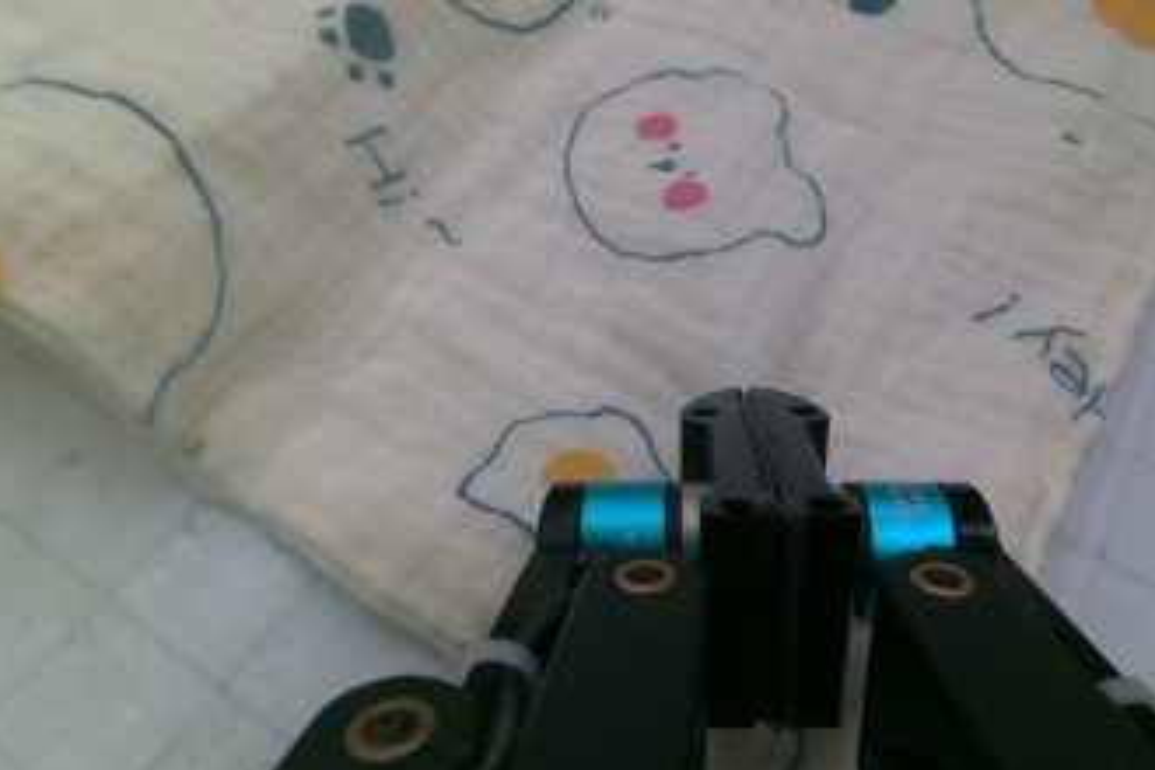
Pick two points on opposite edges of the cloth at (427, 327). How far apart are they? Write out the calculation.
Actual size ~ 17.7 cm
Edges: (22, 327), (1132, 327)
Size in the image = 1132 - 22 = 1110 px
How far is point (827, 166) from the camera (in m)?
0.152
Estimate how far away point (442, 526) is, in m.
0.115
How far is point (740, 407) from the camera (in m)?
0.098
